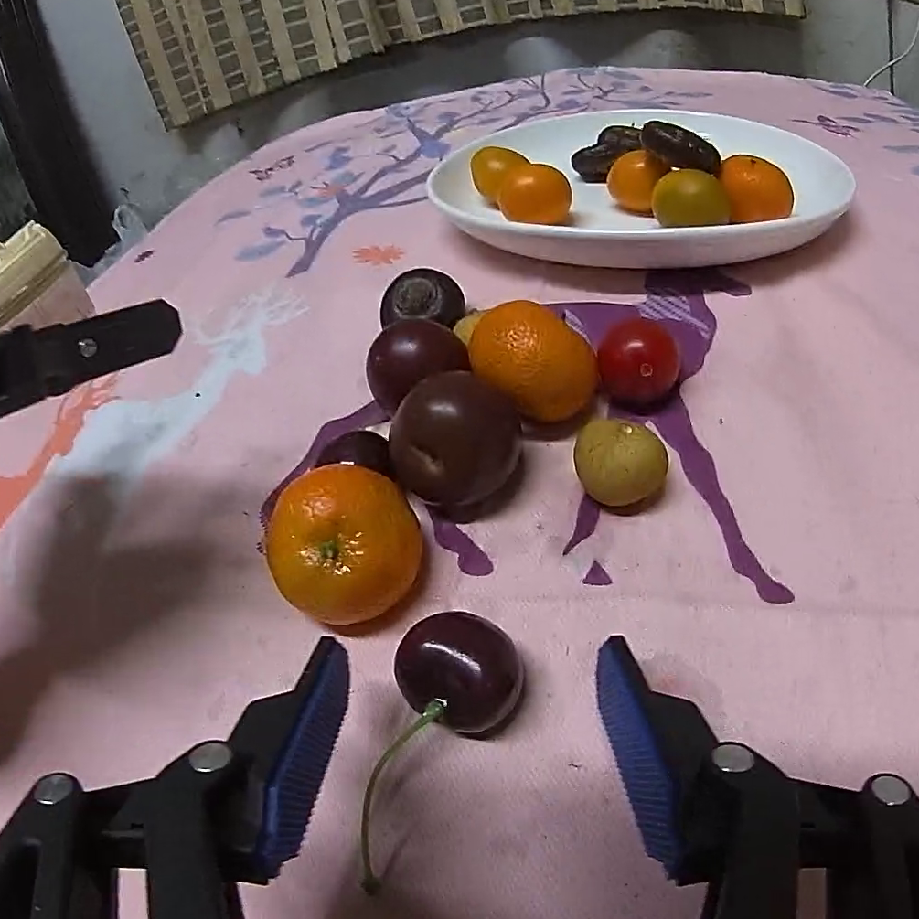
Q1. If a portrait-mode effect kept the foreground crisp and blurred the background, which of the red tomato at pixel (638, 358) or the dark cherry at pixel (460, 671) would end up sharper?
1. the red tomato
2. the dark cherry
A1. 2.

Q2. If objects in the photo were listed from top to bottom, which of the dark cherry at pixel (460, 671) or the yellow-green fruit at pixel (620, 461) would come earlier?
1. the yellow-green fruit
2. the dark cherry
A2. 1.

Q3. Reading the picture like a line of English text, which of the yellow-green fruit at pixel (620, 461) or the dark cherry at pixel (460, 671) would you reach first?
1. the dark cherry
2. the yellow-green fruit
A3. 1.

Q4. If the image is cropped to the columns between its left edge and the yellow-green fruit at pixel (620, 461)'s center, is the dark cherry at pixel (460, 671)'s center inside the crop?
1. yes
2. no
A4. 1.

